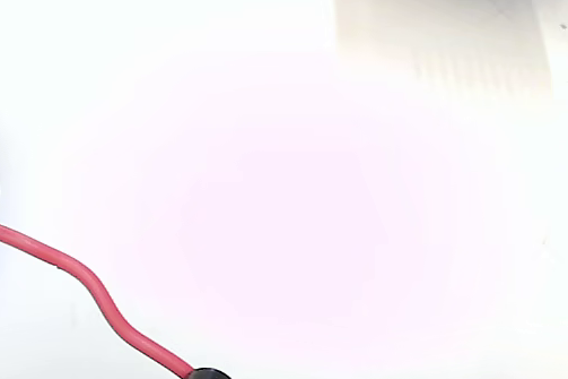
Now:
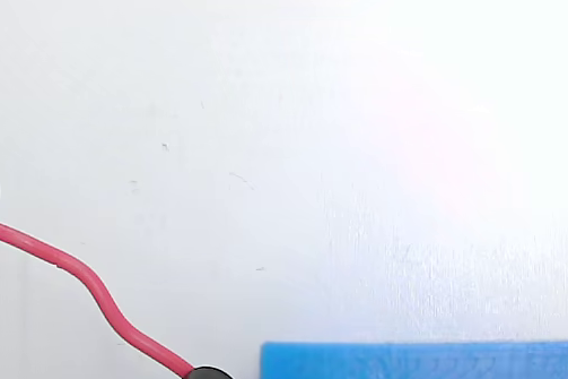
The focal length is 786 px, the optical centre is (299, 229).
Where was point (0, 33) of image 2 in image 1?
out of view
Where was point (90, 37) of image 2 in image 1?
out of view
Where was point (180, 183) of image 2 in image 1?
out of view
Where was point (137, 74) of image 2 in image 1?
out of view
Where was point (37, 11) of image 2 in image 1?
out of view
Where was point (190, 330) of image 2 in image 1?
out of view
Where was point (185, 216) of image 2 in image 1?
out of view
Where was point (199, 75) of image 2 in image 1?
out of view
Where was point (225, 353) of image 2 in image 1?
out of view
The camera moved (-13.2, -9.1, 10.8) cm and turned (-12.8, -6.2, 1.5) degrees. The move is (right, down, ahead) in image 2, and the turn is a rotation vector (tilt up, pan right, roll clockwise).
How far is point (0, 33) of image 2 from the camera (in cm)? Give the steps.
In image 1: out of view, so can't triangulate
Estimated depth ≈ 16.5 cm
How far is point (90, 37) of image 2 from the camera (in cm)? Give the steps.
In image 1: out of view, so can't triangulate
Estimated depth ≈ 16.4 cm
